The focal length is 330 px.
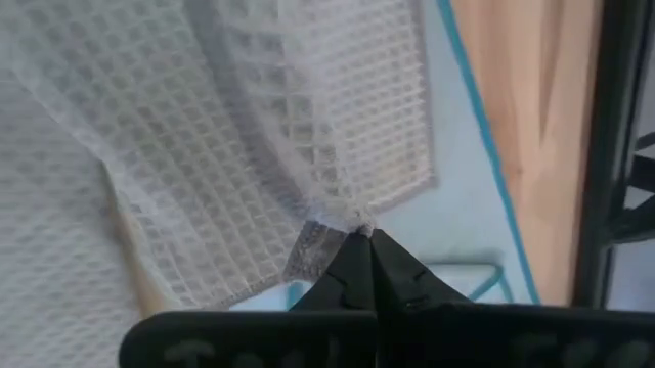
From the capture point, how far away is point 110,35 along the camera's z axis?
12.7cm

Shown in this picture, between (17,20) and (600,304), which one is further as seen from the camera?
(600,304)

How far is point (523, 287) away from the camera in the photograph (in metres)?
0.282

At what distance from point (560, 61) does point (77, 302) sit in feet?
1.033

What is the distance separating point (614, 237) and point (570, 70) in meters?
0.143

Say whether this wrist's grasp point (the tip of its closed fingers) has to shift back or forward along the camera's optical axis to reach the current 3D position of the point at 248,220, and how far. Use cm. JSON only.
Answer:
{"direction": "forward", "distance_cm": 5.3}

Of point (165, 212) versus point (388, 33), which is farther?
point (388, 33)

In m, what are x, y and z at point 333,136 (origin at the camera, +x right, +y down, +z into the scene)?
(0.002, -0.026, 0.174)

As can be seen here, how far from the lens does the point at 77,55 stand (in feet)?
0.412

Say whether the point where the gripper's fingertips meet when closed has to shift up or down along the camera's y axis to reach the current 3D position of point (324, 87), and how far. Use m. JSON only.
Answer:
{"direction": "up", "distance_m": 0.068}

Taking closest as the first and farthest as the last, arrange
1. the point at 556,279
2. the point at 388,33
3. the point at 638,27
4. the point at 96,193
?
the point at 96,193 < the point at 388,33 < the point at 638,27 < the point at 556,279

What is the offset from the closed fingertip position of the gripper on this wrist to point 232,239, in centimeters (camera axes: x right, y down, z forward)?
(-5.8, 0.8, 5.3)

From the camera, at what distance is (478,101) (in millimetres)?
205

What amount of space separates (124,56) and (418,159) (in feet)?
0.520

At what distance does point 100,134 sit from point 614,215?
0.352 meters

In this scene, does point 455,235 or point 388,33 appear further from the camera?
point 455,235

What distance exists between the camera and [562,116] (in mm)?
234

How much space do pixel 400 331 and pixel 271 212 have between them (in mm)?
109

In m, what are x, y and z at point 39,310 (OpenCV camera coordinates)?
(-0.141, 0.060, 0.160)

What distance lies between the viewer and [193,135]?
14.9cm

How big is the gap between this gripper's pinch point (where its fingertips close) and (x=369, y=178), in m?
0.092

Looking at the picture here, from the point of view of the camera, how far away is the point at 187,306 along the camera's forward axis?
164 mm

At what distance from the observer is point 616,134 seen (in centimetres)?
24.2

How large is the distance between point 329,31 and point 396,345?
0.141 metres

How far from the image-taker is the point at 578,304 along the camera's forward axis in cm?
31.7

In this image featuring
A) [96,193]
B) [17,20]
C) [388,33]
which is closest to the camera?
[17,20]

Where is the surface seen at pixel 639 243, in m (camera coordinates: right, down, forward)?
(0.247, 0.046, 0.264)
